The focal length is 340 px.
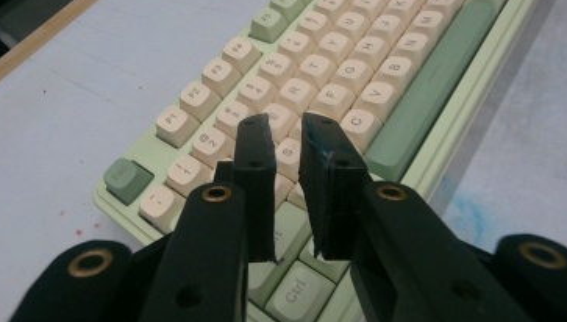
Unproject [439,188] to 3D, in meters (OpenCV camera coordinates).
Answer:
(0.073, 0.013, 0.162)

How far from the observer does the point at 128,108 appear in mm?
250

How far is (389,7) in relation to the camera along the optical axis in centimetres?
19.5

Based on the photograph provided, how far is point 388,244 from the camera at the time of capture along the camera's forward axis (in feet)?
0.21

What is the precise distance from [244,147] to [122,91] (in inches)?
8.32

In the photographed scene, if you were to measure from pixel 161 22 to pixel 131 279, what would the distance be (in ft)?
0.98

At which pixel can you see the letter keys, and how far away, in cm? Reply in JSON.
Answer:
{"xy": [341, 64], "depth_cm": 17.8}

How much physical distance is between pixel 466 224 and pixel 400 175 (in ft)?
0.12

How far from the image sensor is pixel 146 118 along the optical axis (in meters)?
0.24

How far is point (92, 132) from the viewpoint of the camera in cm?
24.4

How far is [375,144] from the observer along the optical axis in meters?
0.15

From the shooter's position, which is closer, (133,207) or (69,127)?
(133,207)

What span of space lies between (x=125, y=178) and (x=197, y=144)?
38 millimetres

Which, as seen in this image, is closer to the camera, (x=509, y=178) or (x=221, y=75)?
(x=509, y=178)

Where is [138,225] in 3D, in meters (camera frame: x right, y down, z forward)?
(-0.068, 0.030, 0.155)

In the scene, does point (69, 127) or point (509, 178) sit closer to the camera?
point (509, 178)

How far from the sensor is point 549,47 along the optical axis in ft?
0.63

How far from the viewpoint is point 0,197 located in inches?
8.98
